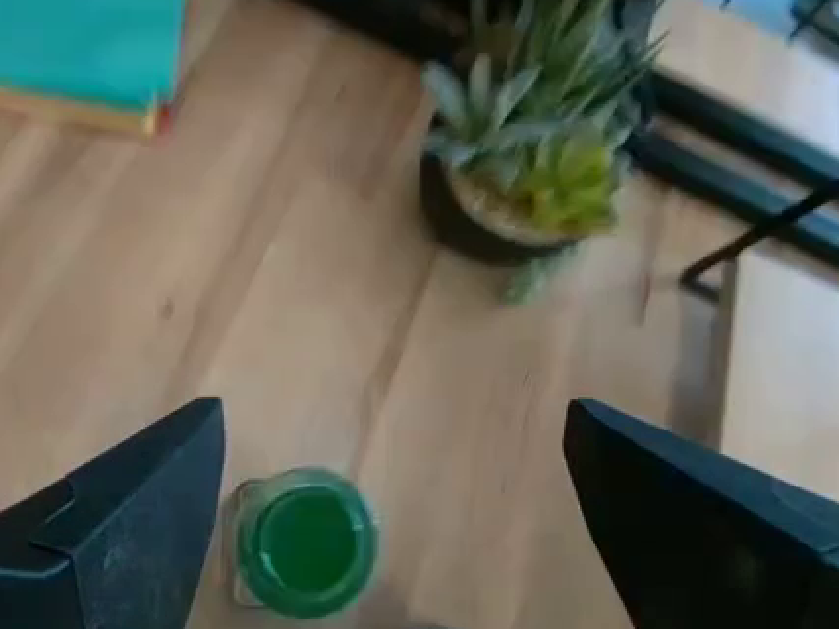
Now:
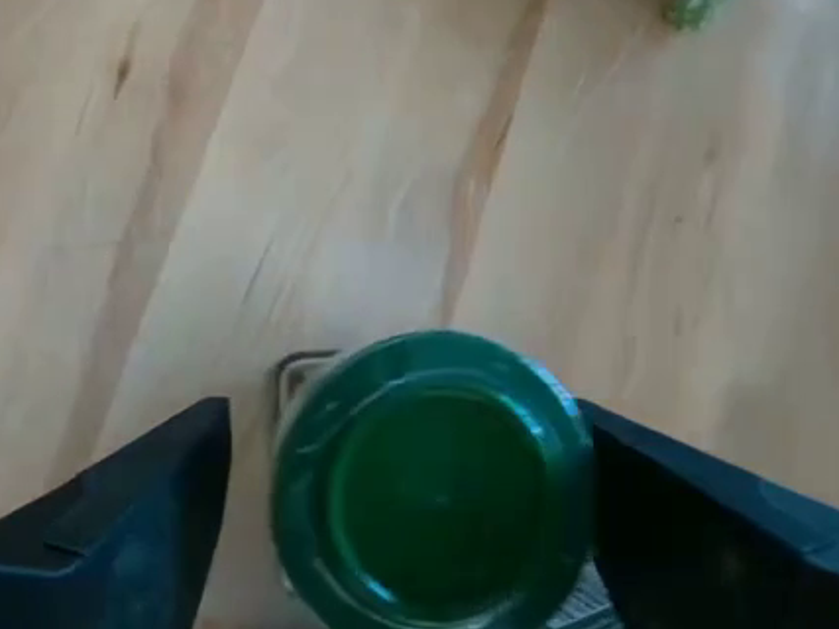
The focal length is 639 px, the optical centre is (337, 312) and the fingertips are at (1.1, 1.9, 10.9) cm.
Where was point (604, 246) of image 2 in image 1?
[458, 434]
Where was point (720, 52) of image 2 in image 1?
[531, 320]
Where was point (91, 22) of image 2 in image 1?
[152, 279]
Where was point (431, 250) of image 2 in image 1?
[347, 432]
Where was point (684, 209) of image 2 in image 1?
[509, 413]
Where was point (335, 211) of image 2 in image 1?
[288, 403]
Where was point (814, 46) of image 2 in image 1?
[589, 320]
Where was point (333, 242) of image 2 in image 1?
[285, 422]
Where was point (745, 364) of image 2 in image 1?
[544, 518]
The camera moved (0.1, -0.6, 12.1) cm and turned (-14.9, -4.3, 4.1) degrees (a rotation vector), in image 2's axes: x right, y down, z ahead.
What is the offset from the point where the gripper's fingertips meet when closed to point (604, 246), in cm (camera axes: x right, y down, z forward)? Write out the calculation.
In image 1: (458, 434)
Lens distortion: small
Corrected for the turn = (458, 434) rotated by (14.9, 4.3, -4.1) degrees = (509, 256)
Parallax in x = 509 - 604 = -95 px
Pixels from centre = 509 - 337 = 172 px
Depth = (focal length * move right - pixels from centre * move ahead) / parallax = (639 * 0.1 - 172 * 12.1) / (-95) = (63.9 - 2081.2) / (-95) = -2017.3 / (-95) = 21.2 cm
Right of the camera = (x - centre x) * depth / focal length = (604 - 337) * 21.2 / 639 = 8.9 cm
Down from the camera = (y - centre y) * depth / focal length = (246 - 312) * 21.2 / 639 = -2.2 cm
Offset = (right, down, depth) - fingertips = (8.9, -2.2, 21.2) - (1.1, 1.9, 10.9) = (7.8, -4.1, 10.3) cm
Is that point where the fingertips would close? no
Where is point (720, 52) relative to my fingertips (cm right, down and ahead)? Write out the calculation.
In image 1: (531, 320)
Lens distortion: small
Corrected for the turn = (531, 320) rotated by (14.9, 4.3, -4.1) degrees = (587, 132)
Parallax in x = 587 - 720 = -133 px
Pixels from centre = 587 - 337 = 250 px
Depth = (focal length * move right - pixels from centre * move ahead) / parallax = (639 * 0.1 - 250 * 12.1) / (-133) = (63.9 - 3025) / (-133) = -2961.1 / (-133) = 22.3 cm
Right of the camera: about 13.5 cm
Down from the camera: about -9.2 cm
Offset = (right, down, depth) - fingertips = (13.5, -9.2, 22.3) - (1.1, 1.9, 10.9) = (12.4, -11.1, 11.4) cm
Is that point where the fingertips would close? no
